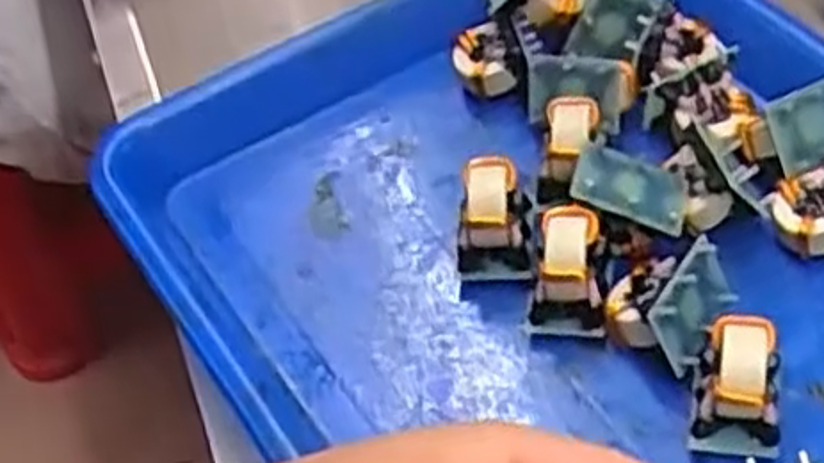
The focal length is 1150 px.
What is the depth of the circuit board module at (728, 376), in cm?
34.6
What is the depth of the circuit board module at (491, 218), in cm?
39.4
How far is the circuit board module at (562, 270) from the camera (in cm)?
38.1
